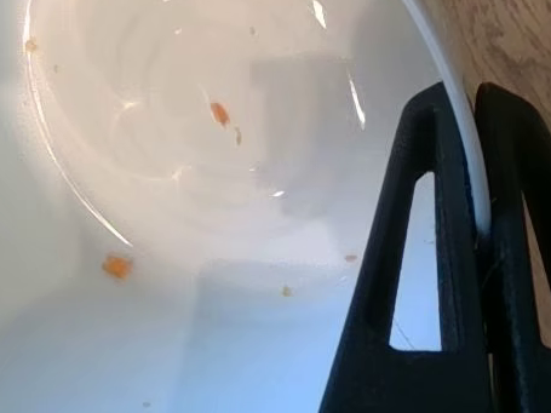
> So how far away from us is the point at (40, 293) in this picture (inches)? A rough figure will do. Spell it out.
six inches
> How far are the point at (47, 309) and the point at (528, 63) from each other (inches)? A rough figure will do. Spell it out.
twenty inches
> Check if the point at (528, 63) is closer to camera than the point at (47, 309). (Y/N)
N
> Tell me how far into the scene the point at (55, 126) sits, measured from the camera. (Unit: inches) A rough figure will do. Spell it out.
six inches
